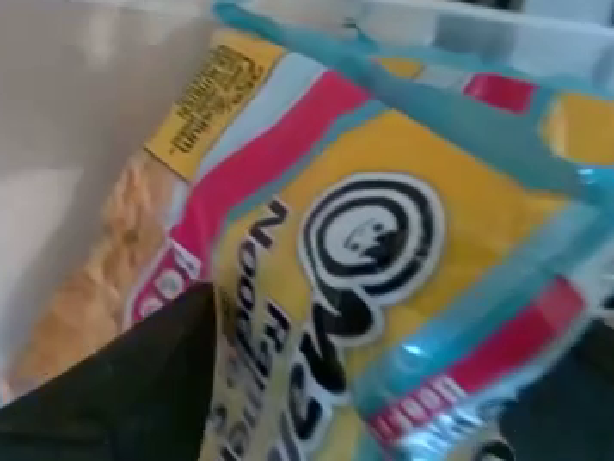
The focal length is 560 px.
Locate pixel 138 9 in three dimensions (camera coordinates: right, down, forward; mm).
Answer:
(-45, -59, 144)

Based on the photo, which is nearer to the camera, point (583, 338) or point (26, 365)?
point (583, 338)

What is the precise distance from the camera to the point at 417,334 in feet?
0.26

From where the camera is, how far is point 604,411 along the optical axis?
2.67 inches

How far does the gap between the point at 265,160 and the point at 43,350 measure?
9.6 cm

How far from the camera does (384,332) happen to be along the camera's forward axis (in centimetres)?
8.0

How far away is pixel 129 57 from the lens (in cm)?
14.7

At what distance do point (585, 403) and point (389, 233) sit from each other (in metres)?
0.03

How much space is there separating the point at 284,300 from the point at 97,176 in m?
0.09

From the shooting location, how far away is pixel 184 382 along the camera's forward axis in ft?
0.26

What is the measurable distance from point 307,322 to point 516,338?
0.102 ft

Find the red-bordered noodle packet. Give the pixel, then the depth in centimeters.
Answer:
(367,286), 8.3 centimeters

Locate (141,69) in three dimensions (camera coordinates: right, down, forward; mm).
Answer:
(-46, -44, 150)

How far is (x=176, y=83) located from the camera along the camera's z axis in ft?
0.51

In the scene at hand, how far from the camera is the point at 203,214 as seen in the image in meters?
0.11

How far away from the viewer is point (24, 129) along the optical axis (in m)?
0.14

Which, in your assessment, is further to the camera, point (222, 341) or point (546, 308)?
point (222, 341)

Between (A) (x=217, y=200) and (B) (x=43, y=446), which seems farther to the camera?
(A) (x=217, y=200)
